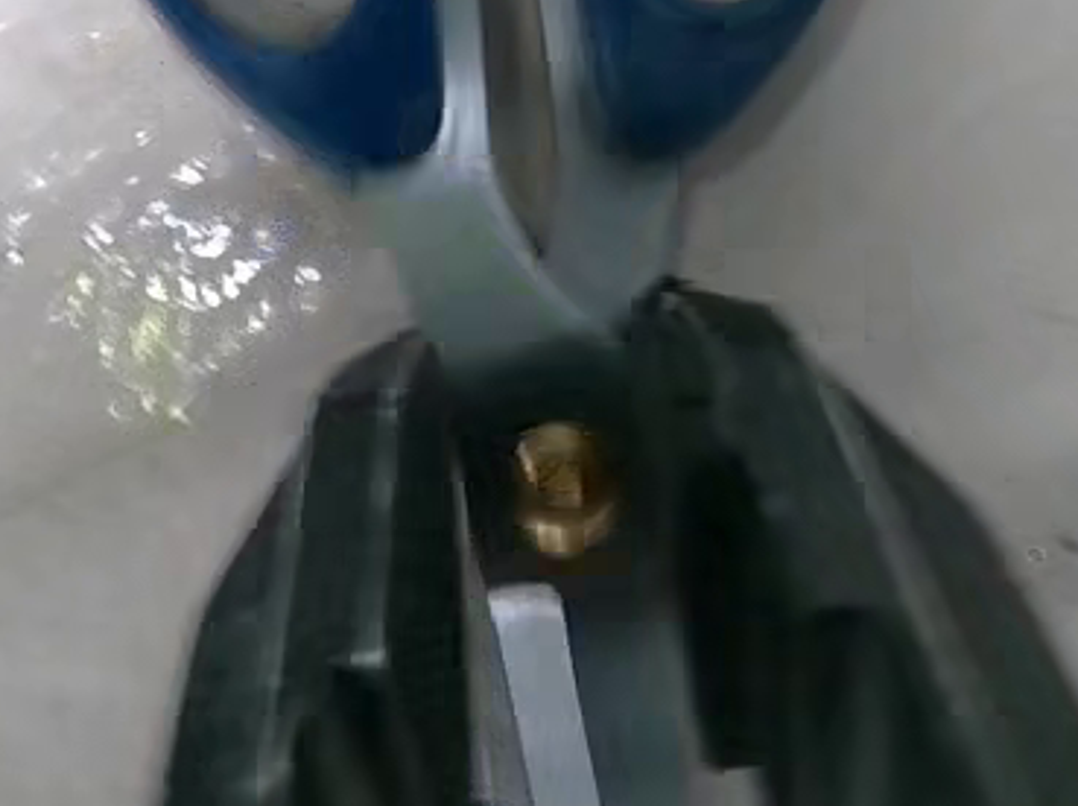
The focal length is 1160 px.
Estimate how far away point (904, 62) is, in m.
0.105
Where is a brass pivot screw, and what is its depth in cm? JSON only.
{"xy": [565, 477], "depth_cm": 9.1}
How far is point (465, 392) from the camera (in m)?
0.094
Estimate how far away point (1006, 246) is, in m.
0.103
